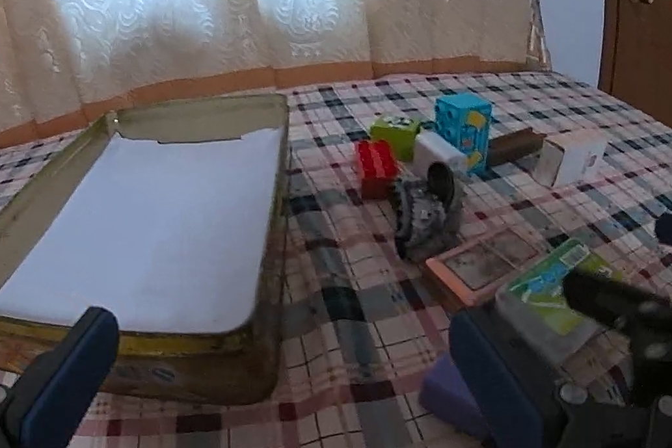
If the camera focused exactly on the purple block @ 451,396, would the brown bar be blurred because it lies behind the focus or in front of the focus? behind the focus
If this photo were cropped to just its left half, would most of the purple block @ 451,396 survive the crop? no
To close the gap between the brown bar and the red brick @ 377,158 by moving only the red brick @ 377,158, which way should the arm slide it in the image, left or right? right
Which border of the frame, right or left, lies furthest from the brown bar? left
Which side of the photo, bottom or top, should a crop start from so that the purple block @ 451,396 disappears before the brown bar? bottom
